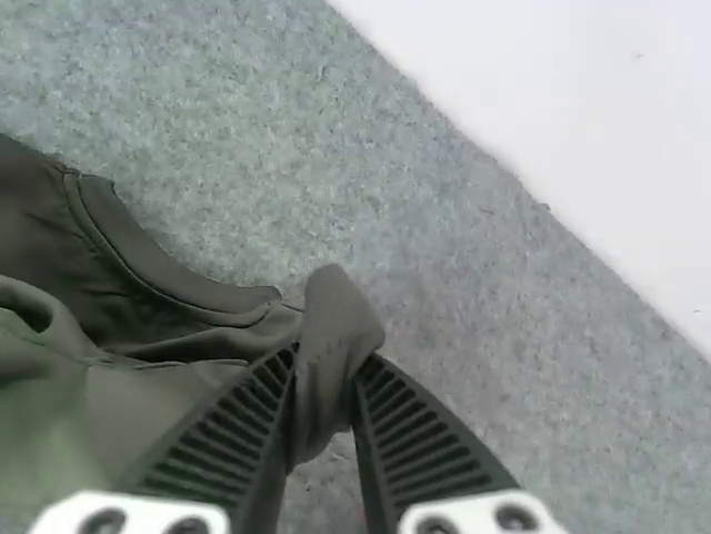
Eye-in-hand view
How far are pixel <129, 204> and pixel <254, 126> from each other?
A. 31.1cm B. 8.8cm C. 4.7cm D. 16.6cm
B
how far away is pixel <656, 428> from the camera in this shot
A. 41.8cm B. 61.0cm
A
Depth-wise, which is further back, pixel <86, 197> or pixel <336, 465>?
A. pixel <86, 197> B. pixel <336, 465>
B
